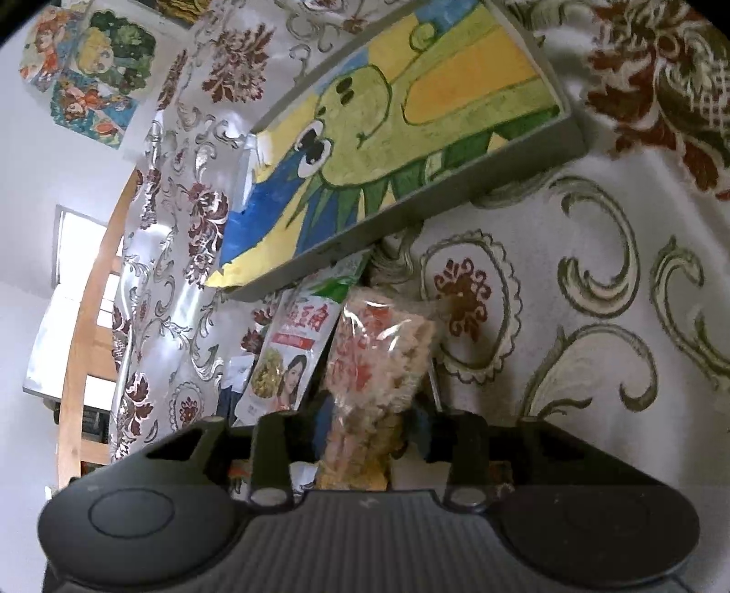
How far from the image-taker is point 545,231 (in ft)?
0.486

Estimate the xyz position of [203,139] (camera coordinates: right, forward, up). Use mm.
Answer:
(-280, 463, 297)

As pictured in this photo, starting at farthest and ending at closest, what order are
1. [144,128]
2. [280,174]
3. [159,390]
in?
1. [144,128]
2. [159,390]
3. [280,174]

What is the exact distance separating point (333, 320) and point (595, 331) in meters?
0.162

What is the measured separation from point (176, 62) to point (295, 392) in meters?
0.823

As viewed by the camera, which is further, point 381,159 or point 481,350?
point 381,159

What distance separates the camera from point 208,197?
0.475 meters

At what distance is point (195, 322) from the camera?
0.446 m

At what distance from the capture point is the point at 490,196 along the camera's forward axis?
0.581 ft

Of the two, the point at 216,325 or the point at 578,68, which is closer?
the point at 578,68

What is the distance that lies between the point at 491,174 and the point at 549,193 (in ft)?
0.109

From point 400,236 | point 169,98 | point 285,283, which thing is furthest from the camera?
point 169,98

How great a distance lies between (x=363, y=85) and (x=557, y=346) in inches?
12.72

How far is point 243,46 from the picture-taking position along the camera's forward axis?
387 millimetres

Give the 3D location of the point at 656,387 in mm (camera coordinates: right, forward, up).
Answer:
(115, 97, -28)

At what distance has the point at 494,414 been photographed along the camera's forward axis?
14.6 cm

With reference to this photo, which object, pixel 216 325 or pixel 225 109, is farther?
pixel 225 109

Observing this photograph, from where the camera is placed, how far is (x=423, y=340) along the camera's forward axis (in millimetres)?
130

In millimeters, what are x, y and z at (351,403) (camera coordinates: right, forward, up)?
(-7, 130, -34)

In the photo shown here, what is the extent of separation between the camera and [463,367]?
165 millimetres

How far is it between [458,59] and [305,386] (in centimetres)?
28.9

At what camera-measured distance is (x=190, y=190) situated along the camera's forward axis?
0.496 meters

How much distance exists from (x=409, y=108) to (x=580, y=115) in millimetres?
157
